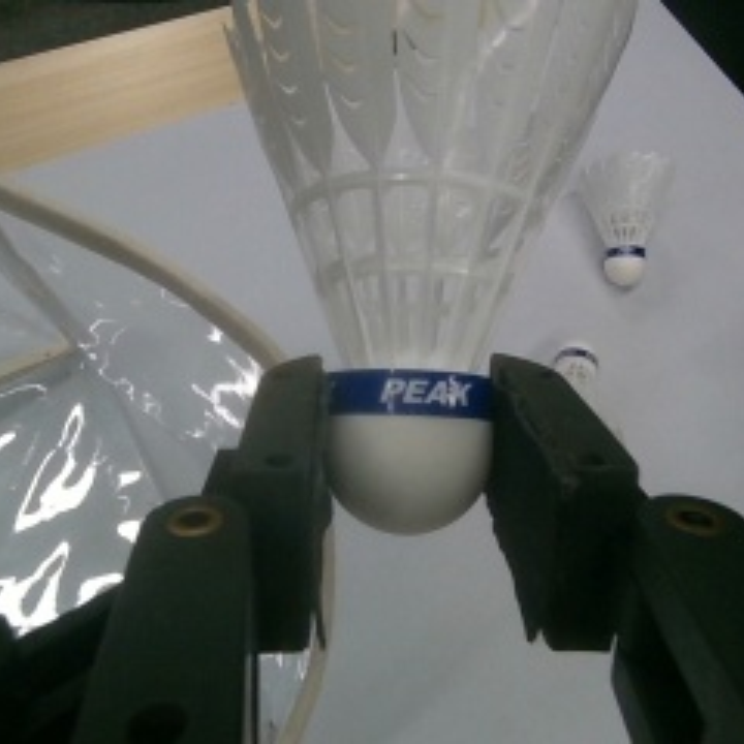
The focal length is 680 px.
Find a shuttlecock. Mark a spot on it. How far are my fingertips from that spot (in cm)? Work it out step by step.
Where the fingertips would meet: pixel (399, 416), depth ≈ 11.4 cm
Shuttlecock: pixel (627, 178), depth ≈ 42.8 cm
Forward = object depth − fingertip depth = 42.8 − 11.4 = 31.4 cm
Right of the fingertips ≈ 17.3 cm
Down from the fingertips ≈ -13.1 cm
Distance = √(forward² + right² + down²) = √(31.4² + 17.3² + (-13.1)²) = 38.2 cm
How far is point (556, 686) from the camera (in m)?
0.348
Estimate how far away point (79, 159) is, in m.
0.404
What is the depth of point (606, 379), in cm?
42.3
